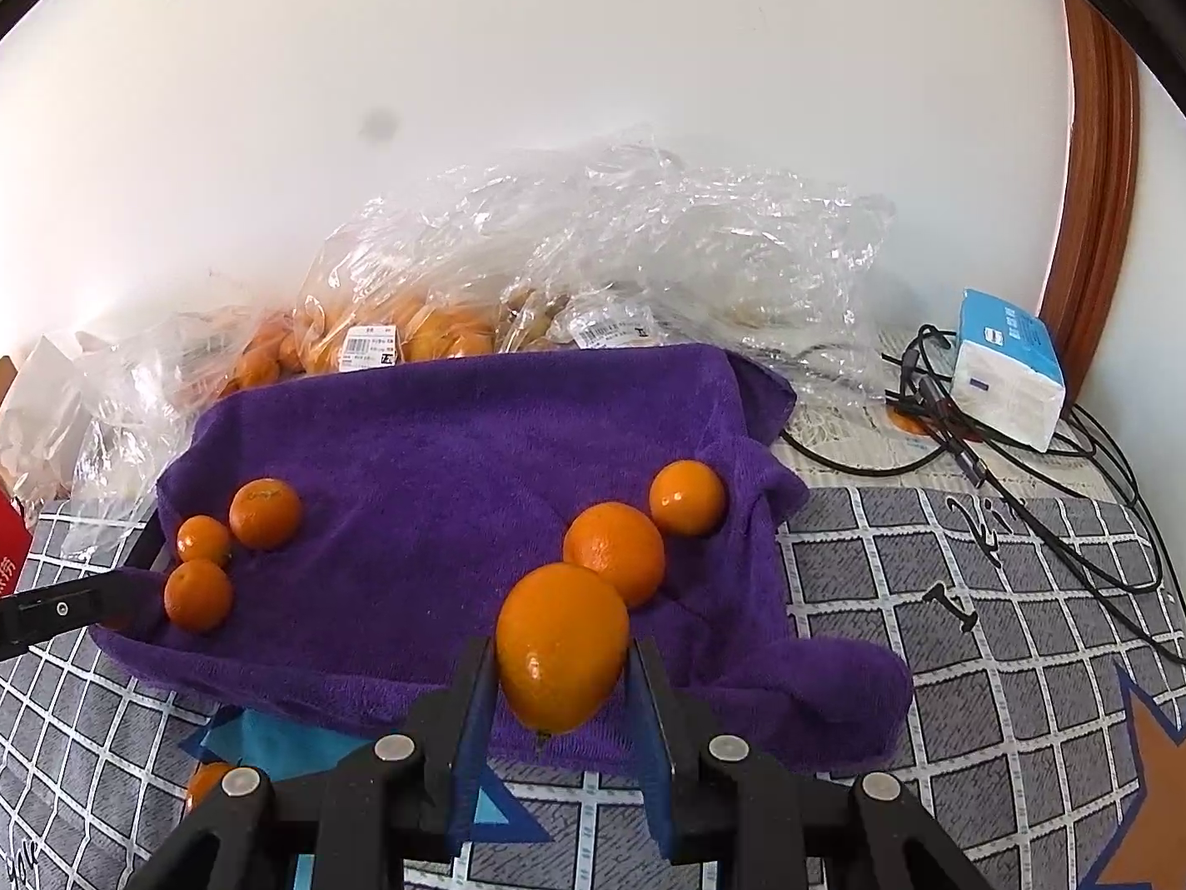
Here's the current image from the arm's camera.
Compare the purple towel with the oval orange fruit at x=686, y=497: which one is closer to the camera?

the oval orange fruit

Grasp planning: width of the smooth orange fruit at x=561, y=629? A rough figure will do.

about 3 cm

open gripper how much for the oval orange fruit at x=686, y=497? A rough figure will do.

about 3 cm

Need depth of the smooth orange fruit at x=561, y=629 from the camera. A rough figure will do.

about 11 cm

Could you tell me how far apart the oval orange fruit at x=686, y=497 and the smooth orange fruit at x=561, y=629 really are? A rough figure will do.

about 12 cm

